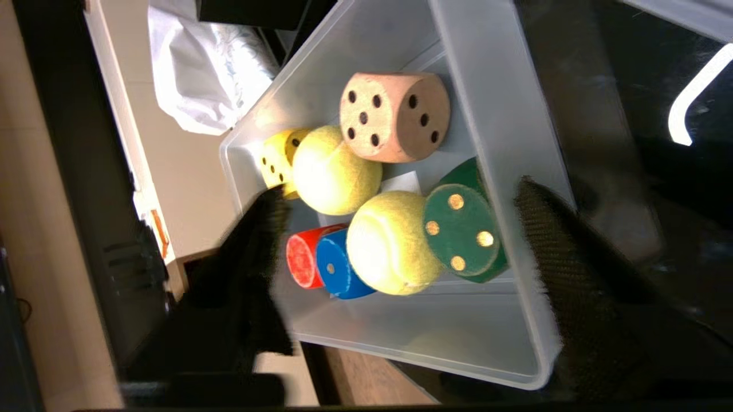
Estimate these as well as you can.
Prompt: Compute the depth of the spot at [4, 273] in camera coordinates.
Response: 102 cm

Prompt: is the spot at [615, 151] closer than 6.8 cm to the camera
Reply YES or NO.
Response: NO

Prompt: How far from the camera would you say the spot at [279, 88] is?
Response: 24 cm

Prompt: How far away does the spot at [206, 246] sit from the point where this was shot?
Response: 111 cm

Prompt: please estimate depth for the spot at [512, 107]
Response: 15 cm

